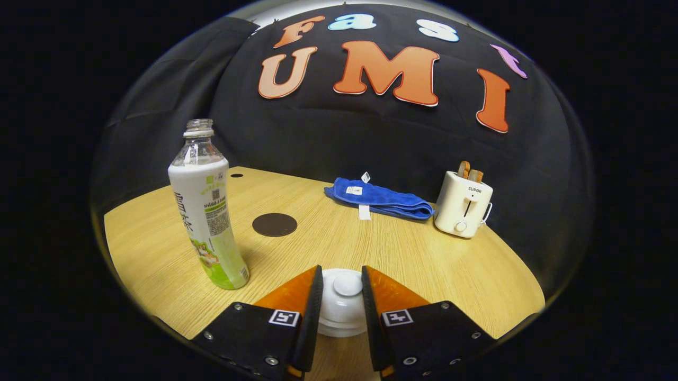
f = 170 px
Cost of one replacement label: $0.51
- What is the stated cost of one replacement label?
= $0.51
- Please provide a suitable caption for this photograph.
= A robotic gripper faces a wooden table holding a bottle, a blue cloth and a toaster, with colourful letters on the black backdrop behind.
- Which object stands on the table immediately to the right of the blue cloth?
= A white toaster stands immediately to the right of the blue cloth.
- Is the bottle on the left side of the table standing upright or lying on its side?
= Standing upright
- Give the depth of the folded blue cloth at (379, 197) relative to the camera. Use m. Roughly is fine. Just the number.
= 0.48
